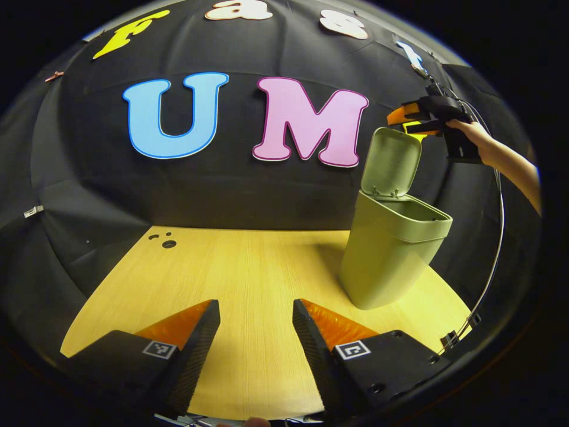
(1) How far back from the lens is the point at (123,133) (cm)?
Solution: 34.9 centimetres.
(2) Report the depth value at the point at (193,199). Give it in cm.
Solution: It's roughly 56.3 centimetres from the lens.
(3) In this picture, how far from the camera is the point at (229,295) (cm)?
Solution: Around 40.8 centimetres.
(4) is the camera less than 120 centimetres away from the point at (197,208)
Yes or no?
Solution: Yes.
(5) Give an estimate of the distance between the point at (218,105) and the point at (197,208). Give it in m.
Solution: roughly 0.380 metres
